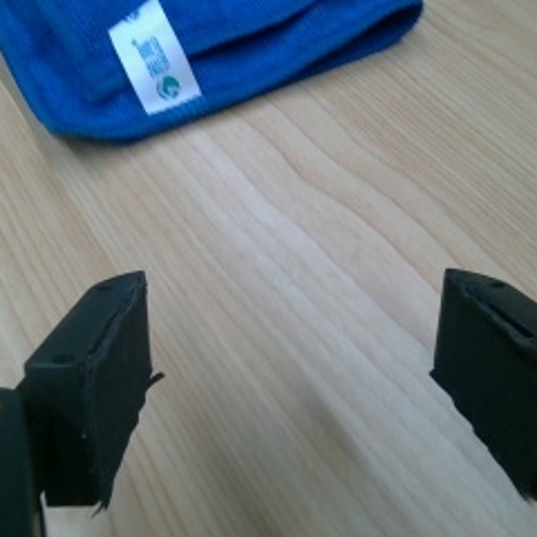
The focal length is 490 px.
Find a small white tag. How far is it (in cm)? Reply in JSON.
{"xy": [148, 50], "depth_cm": 16.9}
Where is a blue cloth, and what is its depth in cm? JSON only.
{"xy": [260, 43], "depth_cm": 18.8}
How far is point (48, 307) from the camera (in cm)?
13.8
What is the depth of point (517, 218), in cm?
16.8
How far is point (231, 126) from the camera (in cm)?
17.6
